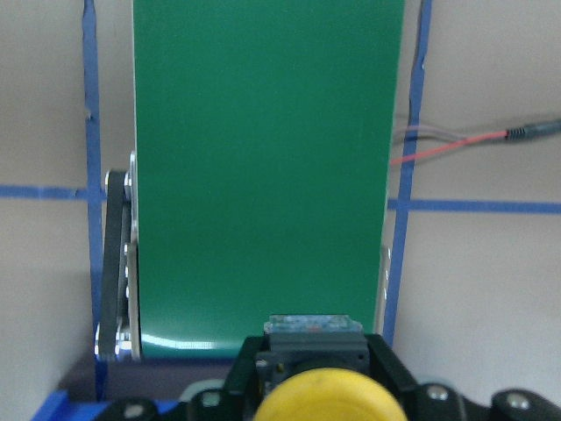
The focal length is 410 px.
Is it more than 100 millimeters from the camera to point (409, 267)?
yes
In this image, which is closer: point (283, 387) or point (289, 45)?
point (283, 387)
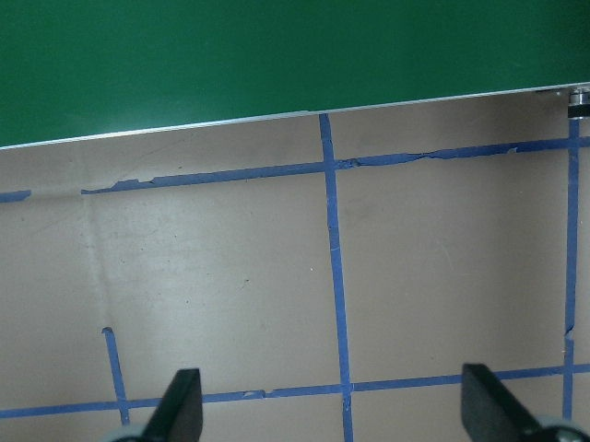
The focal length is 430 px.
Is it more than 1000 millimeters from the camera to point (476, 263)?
no
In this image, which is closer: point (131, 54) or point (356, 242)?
point (131, 54)
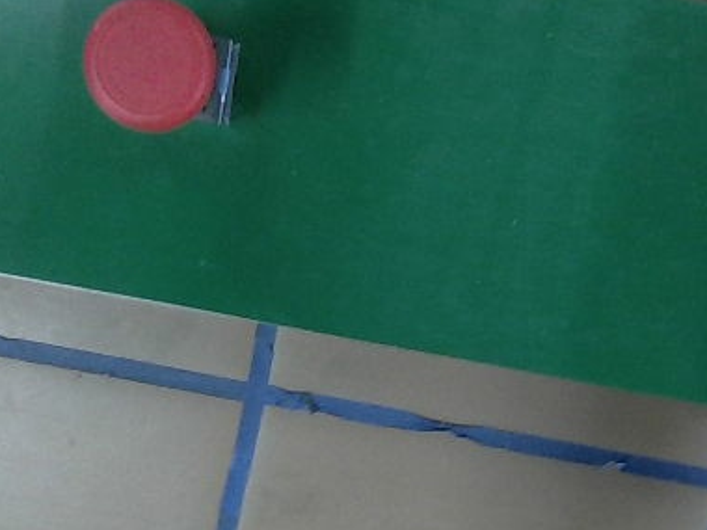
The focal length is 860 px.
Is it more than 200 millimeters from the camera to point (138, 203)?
yes
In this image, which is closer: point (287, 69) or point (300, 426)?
point (287, 69)
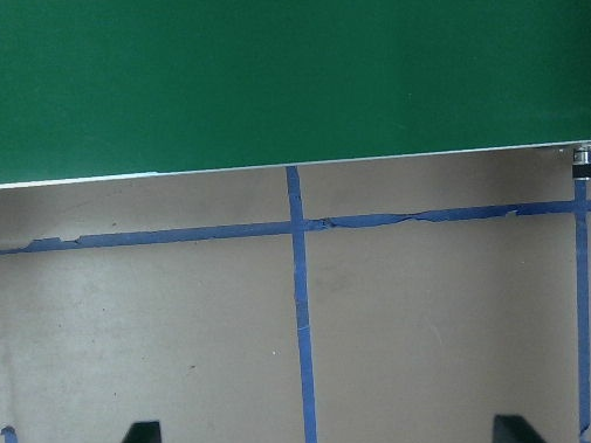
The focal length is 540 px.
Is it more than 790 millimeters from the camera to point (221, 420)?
no
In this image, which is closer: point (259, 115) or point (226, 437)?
point (259, 115)
